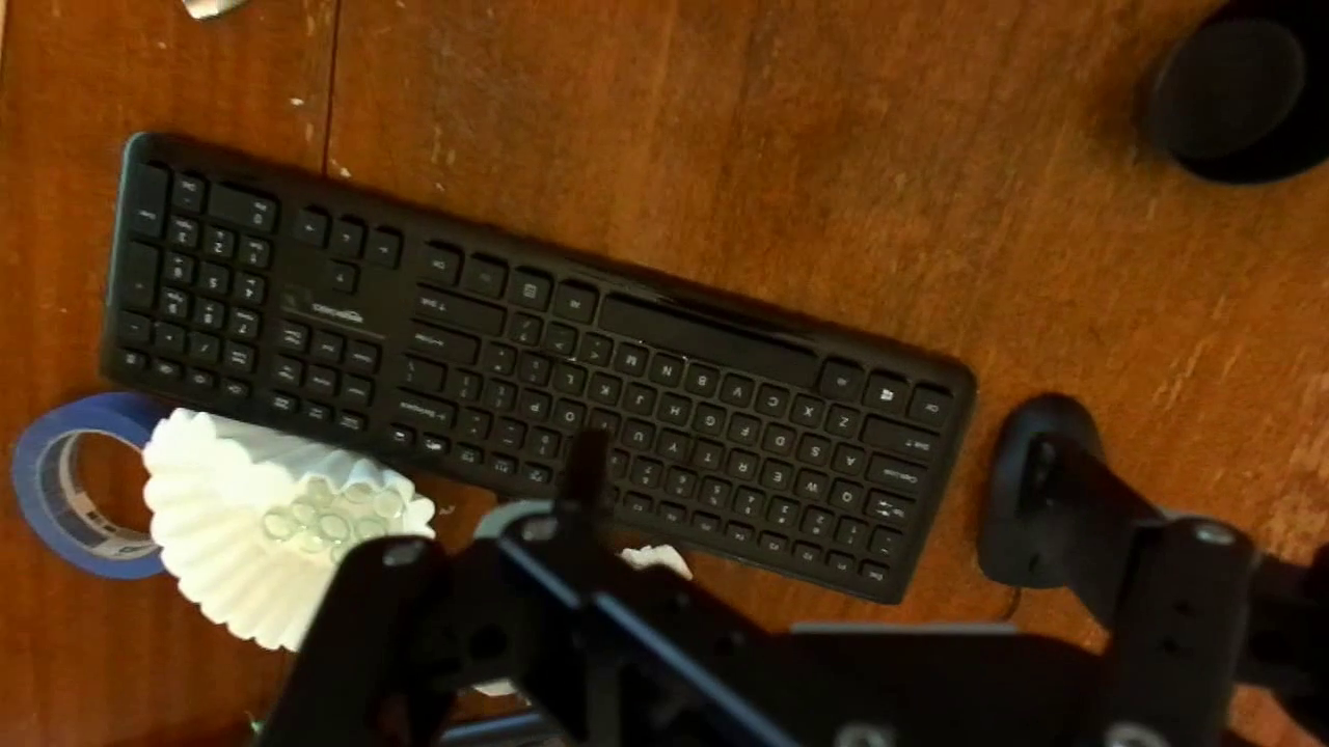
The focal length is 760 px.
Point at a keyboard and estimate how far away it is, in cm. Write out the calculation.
Position in the image: (344, 317)
Edges: (112, 251), (944, 489)
Apparent span = √((944 − 112)² + (489 − 251)²) = 865 px
Physical span ≈ 45.0 cm
Distance from the camera = focal length × physical span ÷ apparent span = 760 × 45.0 ÷ 865 = 39.5 cm
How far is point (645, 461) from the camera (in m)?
0.403
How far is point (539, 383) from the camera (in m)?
0.397
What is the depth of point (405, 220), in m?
0.384
